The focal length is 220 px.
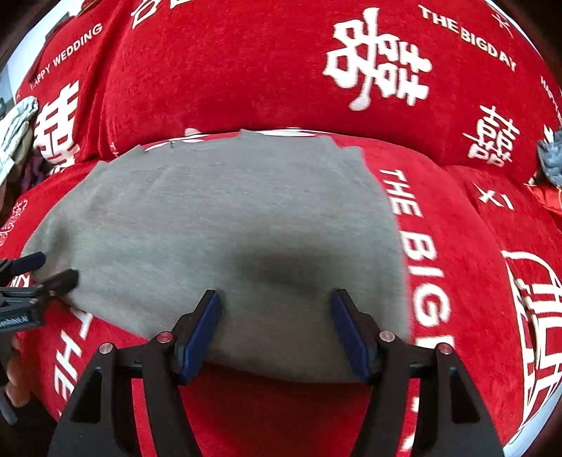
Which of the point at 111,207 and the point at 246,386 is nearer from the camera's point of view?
the point at 246,386

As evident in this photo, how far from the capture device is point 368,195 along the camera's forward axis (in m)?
0.149

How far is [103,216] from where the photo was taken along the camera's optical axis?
16.3 cm

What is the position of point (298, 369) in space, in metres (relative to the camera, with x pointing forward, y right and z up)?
(0.095, 0.011, -0.065)

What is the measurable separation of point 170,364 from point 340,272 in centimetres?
9.7

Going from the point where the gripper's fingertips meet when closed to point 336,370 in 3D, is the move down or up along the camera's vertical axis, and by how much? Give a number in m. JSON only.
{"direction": "down", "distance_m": 0.030}

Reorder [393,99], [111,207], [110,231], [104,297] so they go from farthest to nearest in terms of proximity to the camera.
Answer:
1. [393,99]
2. [111,207]
3. [110,231]
4. [104,297]

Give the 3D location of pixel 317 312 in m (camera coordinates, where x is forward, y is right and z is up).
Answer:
(0.110, 0.022, -0.039)

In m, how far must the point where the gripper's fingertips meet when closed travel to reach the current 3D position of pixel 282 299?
0.014

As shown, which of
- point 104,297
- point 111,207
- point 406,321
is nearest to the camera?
point 406,321

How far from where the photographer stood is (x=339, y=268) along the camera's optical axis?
0.120 m

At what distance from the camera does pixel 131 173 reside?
0.717 feet

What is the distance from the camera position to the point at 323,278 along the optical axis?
11.9cm

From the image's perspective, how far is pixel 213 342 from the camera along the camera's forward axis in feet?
0.340

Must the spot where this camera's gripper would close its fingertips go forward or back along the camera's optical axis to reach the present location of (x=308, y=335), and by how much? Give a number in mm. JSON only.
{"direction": "back", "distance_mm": 26}

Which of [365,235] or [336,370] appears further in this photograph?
[365,235]

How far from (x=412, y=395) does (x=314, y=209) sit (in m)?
0.141

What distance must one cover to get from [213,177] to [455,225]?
0.844ft

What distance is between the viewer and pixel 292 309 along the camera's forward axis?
11.2 cm

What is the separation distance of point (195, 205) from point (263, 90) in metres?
0.243

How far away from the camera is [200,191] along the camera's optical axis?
17.8 centimetres

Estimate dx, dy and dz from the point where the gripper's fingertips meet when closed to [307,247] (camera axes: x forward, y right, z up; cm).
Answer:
(0.0, 1.8, 3.2)

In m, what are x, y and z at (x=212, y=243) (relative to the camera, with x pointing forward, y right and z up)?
(0.137, -0.041, -0.003)

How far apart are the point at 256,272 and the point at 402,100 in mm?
352

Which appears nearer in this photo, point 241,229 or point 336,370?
point 336,370

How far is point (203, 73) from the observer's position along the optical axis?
0.263 meters

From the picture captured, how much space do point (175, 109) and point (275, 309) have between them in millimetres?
386
